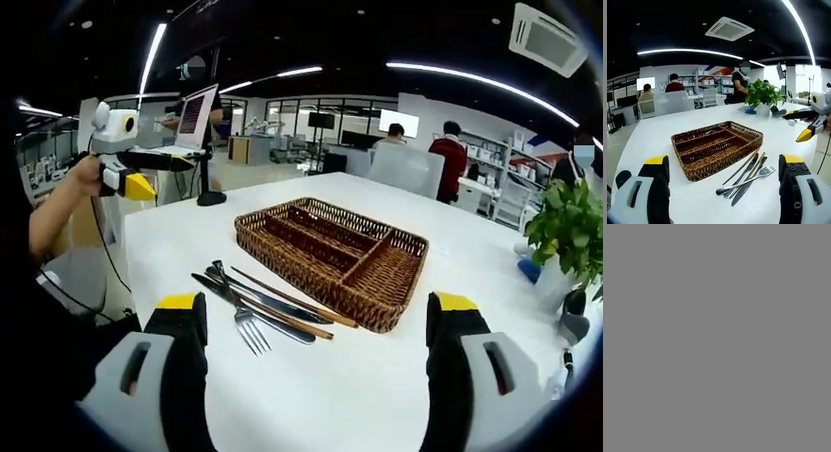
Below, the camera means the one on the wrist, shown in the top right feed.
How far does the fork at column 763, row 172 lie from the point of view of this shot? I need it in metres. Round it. 0.24 metres from the camera.
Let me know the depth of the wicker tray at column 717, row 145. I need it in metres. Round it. I'd estimate 0.36 metres.
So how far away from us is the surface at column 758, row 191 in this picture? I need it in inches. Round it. The surface at column 758, row 191 sits about 7 inches away.
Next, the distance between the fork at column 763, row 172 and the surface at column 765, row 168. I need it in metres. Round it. It comes to 0.02 metres.
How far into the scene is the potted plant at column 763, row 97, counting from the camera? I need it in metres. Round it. It's 0.72 metres away.
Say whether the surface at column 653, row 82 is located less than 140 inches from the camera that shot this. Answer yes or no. Yes.
